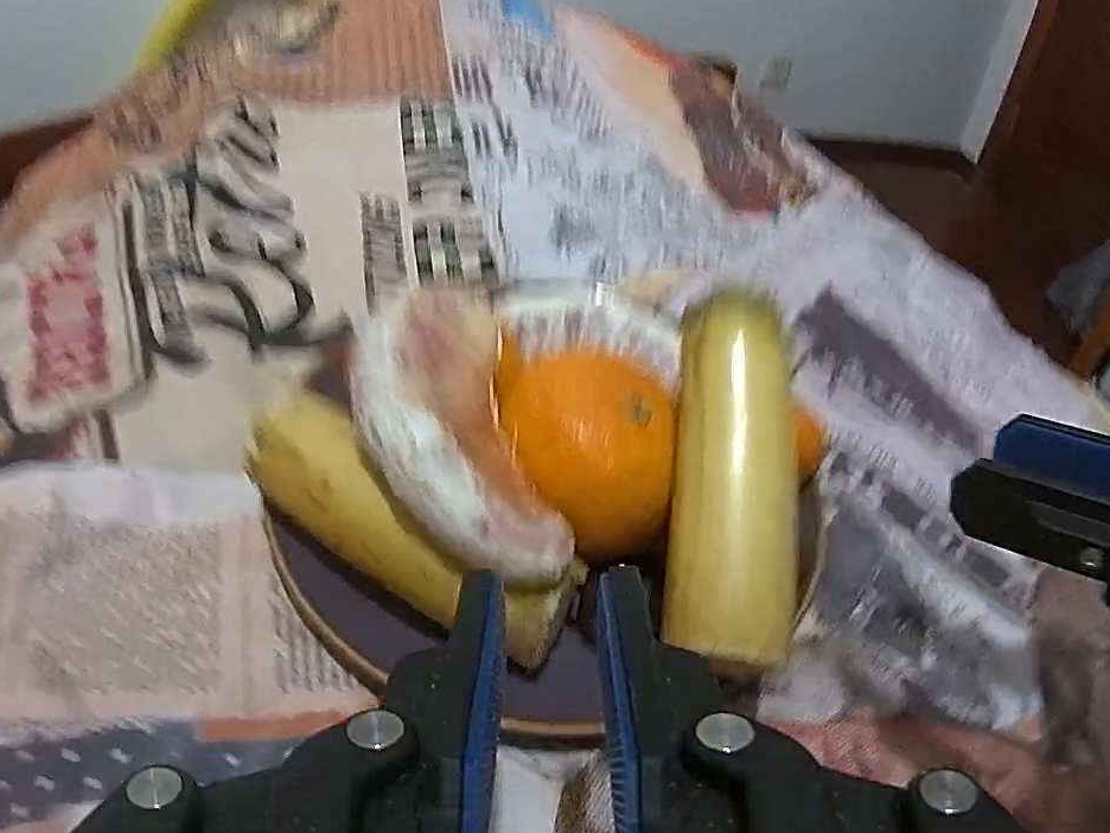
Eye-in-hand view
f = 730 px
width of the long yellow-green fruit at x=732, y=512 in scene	3.4 cm
